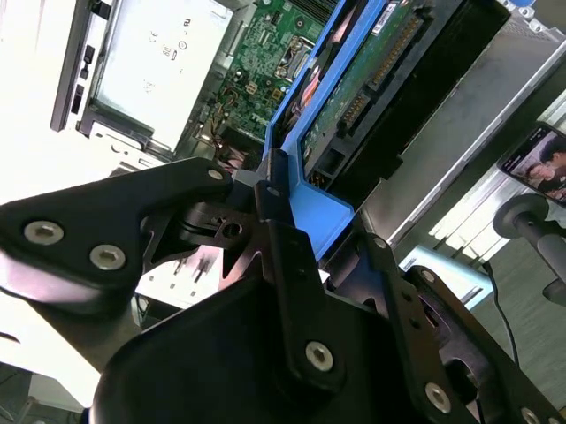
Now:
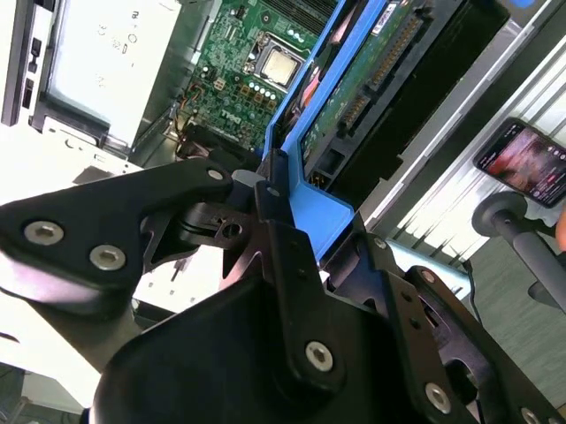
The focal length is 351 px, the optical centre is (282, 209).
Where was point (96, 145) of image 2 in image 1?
[141, 149]
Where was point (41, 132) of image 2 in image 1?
[88, 136]
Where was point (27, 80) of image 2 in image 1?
[78, 87]
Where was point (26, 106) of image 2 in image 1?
[75, 111]
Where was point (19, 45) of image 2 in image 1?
[74, 52]
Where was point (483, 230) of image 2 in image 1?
[504, 232]
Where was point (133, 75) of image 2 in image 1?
[181, 81]
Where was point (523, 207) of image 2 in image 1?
[544, 209]
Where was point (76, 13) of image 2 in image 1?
[129, 21]
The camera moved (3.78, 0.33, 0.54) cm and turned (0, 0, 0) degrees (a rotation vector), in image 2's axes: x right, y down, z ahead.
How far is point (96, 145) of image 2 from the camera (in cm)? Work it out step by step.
Match in image 1: (141, 149)
Lens distortion: small
Without the rotation = (141, 149) rotated by (0, 0, 0) degrees = (141, 149)
Parallax in x = 141 - 96 = 45 px
Pixels from centre = 141 - 282 = -141 px
Depth = (focal length × move right - pixels from centre × move ahead) / parallax = (351 × 3.78 - (-141) × 0.54) / 45 = (1326.78 - (-76.14)) / 45 = 1402.92 / 45 = 31.2 cm
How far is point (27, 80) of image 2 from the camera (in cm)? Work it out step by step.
Match in image 1: (78, 87)
Lens distortion: small
Without the rotation = (78, 87) rotated by (0, 0, 0) degrees = (78, 87)
Parallax in x = 78 - 27 = 51 px
Pixels from centre = 78 - 282 = -204 px
Depth = (focal length × move right - pixels from centre × move ahead) / parallax = (351 × 3.78 - (-204) × 0.54) / 51 = (1326.78 - (-110.16)) / 51 = 1436.94 / 51 = 28.2 cm
